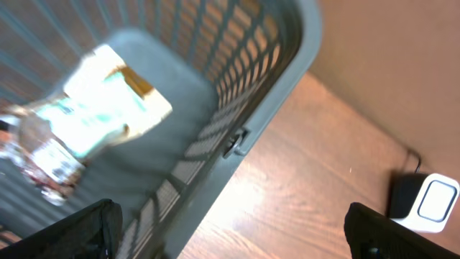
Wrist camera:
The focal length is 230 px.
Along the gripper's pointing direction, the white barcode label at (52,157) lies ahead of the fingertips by 199 mm.
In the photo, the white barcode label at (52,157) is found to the left of the gripper.
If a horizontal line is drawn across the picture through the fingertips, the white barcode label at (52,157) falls above it.
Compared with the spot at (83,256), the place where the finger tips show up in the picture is higher.
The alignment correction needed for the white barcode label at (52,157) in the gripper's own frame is 247 mm to the left and 104 mm down.
